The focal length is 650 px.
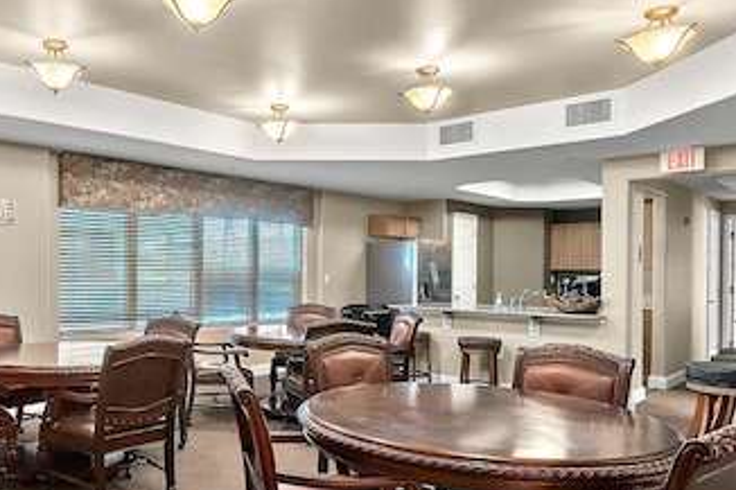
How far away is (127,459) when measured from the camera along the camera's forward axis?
13.1 ft

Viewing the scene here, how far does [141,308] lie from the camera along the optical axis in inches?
258

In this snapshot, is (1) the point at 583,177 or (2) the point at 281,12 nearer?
(2) the point at 281,12

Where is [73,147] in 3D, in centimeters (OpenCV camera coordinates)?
(-269, -90, 560)

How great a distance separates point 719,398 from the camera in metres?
4.38

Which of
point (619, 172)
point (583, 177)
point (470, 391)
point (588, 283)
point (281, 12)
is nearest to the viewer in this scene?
point (470, 391)

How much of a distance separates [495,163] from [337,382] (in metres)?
4.22

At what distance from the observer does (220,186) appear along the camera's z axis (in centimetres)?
740

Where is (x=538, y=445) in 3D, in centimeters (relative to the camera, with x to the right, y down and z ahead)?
(51, 63, 215)

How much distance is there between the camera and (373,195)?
954cm

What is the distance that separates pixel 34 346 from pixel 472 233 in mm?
7952

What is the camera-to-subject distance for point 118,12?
145 inches

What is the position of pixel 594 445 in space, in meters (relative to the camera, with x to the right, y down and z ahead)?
(0.69, 0.64, 2.20)

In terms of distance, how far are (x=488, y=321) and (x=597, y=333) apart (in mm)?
1031

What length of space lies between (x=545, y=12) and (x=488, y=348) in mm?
2965

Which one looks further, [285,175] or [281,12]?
[285,175]

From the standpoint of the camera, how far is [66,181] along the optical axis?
5.72 m

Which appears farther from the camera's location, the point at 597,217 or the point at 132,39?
the point at 597,217

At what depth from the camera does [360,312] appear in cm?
820

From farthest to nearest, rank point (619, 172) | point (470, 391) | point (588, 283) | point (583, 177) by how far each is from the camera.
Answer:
point (588, 283) → point (583, 177) → point (619, 172) → point (470, 391)

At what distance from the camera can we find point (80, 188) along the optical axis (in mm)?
5837

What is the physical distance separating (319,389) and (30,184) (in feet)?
12.0

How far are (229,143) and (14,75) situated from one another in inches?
87.7
